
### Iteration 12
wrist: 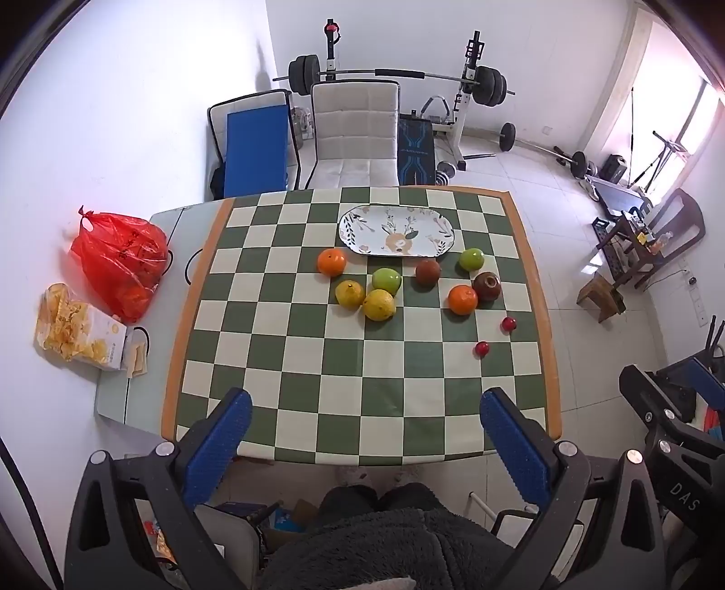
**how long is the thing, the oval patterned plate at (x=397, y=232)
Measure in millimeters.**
278 millimetres


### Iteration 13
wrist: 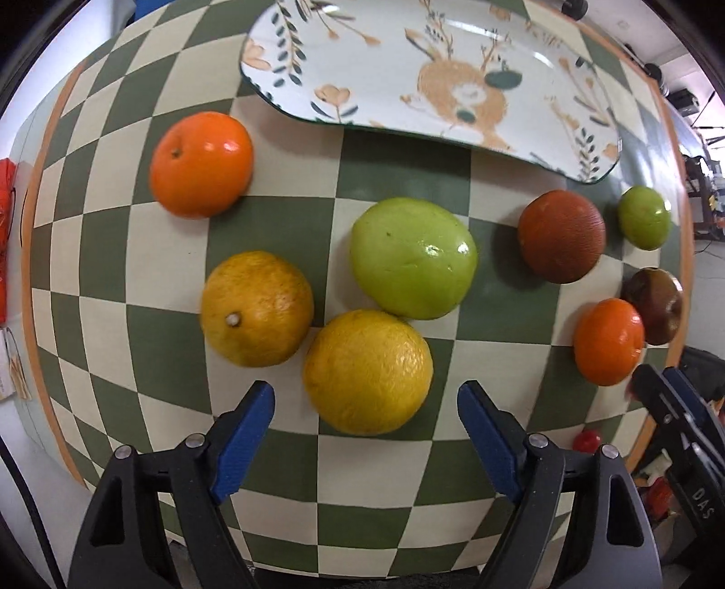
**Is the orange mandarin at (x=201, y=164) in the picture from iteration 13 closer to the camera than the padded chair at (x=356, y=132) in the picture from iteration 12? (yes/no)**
yes

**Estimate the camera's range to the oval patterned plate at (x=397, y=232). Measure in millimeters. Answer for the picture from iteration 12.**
647 millimetres

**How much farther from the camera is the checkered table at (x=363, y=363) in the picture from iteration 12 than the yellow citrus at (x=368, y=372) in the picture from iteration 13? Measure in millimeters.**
424 millimetres

